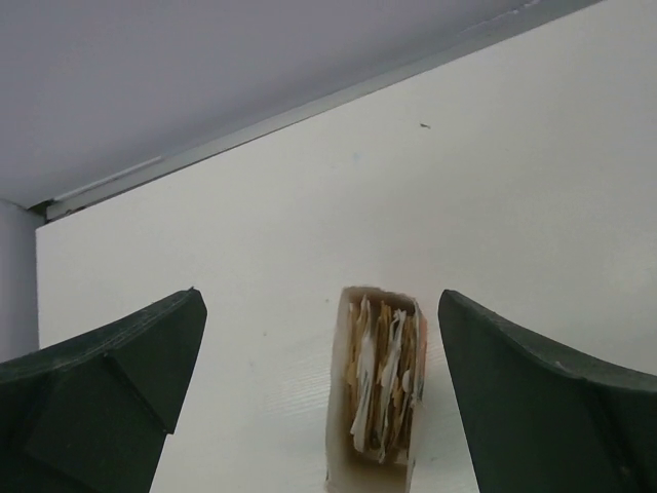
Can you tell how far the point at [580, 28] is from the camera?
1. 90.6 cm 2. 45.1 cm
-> 2
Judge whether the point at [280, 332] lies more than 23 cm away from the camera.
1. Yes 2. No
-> 1
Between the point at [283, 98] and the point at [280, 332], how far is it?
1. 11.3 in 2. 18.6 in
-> 1
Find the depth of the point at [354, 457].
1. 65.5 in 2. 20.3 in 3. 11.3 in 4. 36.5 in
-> 3
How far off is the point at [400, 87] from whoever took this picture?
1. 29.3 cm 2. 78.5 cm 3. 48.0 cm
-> 3
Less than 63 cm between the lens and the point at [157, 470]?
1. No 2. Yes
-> 2
